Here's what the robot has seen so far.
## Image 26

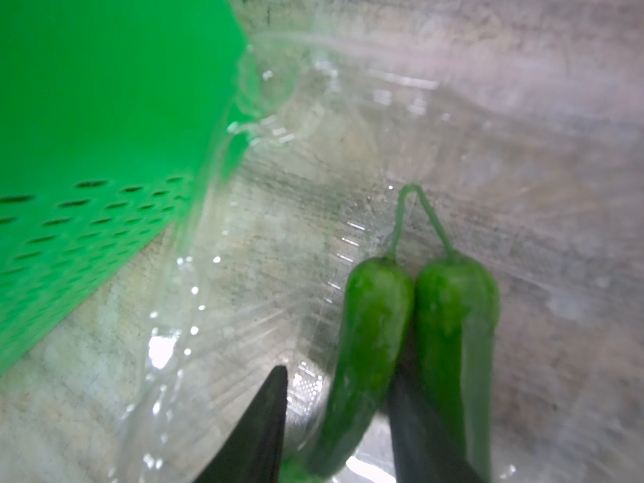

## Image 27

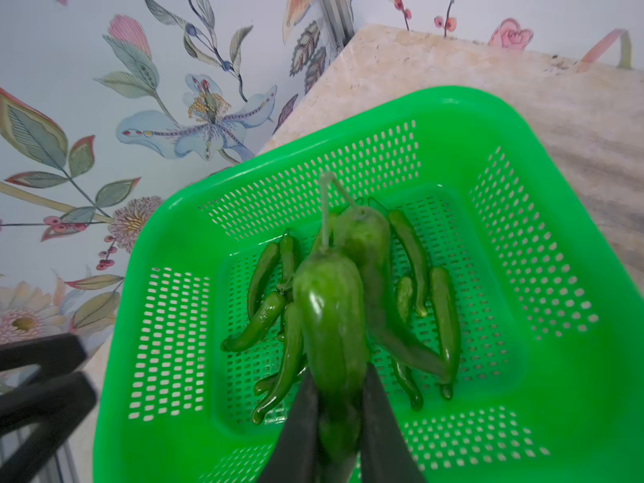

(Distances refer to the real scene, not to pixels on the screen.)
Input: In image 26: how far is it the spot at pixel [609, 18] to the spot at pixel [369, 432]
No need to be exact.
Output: Approximately 146 millimetres.
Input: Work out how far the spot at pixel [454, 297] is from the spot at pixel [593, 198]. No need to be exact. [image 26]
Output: About 53 millimetres.
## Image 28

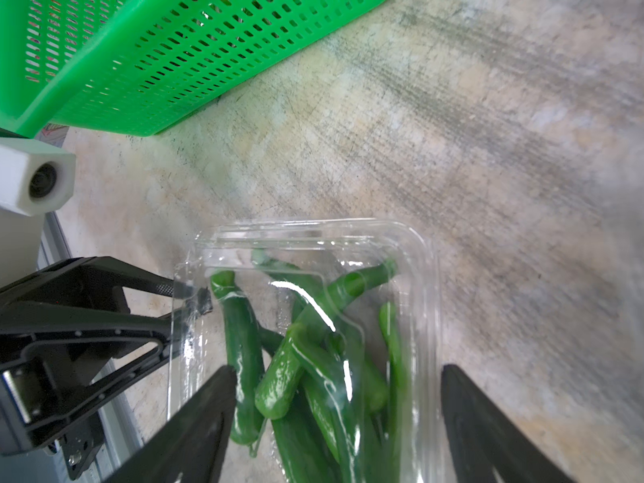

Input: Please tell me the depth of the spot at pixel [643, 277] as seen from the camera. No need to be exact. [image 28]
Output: Roughly 105 millimetres from the viewpoint.
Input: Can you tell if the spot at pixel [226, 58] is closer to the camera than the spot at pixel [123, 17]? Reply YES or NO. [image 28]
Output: NO
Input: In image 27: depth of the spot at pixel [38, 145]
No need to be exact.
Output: 297 millimetres from the camera.
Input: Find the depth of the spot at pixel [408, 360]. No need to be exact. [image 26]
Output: About 88 millimetres from the camera.
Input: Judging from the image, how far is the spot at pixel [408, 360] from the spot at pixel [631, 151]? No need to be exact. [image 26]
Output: About 87 millimetres.
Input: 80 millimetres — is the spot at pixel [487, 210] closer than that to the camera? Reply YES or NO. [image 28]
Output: NO
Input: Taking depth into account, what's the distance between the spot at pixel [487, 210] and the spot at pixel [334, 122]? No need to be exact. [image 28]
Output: Around 109 millimetres, point to point.
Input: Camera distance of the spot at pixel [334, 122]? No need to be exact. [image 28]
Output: 182 millimetres or so.
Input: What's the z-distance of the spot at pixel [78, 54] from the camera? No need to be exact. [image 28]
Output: Somewhere near 151 millimetres.
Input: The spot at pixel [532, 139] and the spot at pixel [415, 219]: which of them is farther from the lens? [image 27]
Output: My answer is the spot at pixel [415, 219].
